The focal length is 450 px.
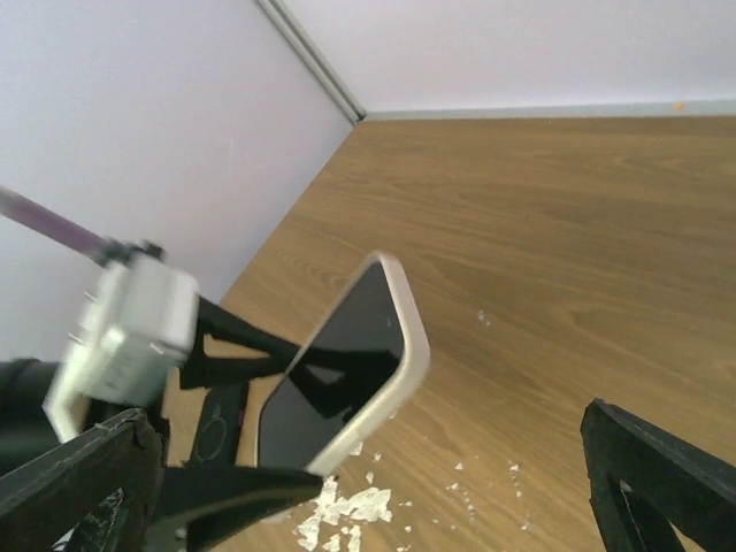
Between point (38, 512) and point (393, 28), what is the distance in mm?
662

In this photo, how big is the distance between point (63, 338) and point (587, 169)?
0.753m

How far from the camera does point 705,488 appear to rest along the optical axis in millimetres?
61

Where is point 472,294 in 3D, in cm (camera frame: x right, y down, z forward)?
(10.2, 1.7, 44.8)

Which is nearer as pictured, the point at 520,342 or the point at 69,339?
the point at 520,342

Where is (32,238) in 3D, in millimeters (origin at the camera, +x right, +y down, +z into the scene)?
(-473, -55, 625)

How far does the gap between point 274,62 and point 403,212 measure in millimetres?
385

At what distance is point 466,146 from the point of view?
59.1 centimetres

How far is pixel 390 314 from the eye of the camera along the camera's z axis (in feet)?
0.661

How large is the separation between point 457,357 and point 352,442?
0.785ft

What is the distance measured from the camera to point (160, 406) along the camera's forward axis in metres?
0.197

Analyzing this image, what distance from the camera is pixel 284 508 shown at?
21.4cm

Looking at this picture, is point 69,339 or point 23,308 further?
point 69,339

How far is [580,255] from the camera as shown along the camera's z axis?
0.401 m

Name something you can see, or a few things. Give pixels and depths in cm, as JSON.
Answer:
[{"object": "cased phone", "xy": [345, 368], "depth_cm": 21.5}]

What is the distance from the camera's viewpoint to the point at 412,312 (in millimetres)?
198

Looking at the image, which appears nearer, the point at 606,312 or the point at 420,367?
the point at 420,367

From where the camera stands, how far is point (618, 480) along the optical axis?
0.082 meters
